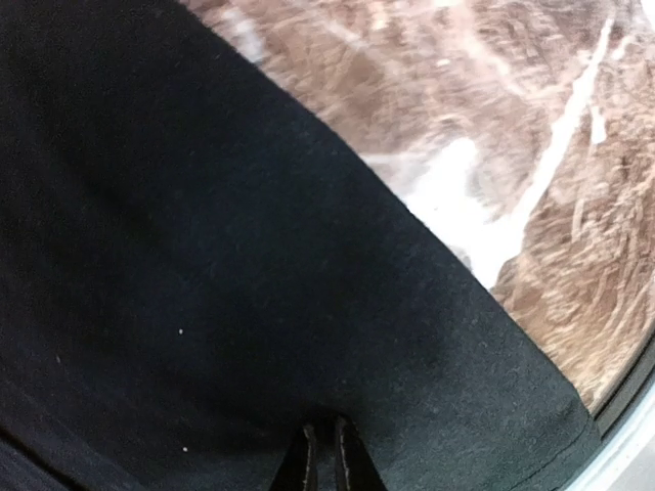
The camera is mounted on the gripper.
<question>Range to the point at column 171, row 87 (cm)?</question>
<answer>6.4cm</answer>
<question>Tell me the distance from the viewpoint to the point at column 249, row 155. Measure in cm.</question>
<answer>7.0cm</answer>
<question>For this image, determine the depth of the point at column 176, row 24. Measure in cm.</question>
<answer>6.1cm</answer>
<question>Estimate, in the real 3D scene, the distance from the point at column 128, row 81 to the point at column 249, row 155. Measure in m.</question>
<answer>0.032m</answer>
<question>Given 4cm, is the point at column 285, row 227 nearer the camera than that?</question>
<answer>No</answer>
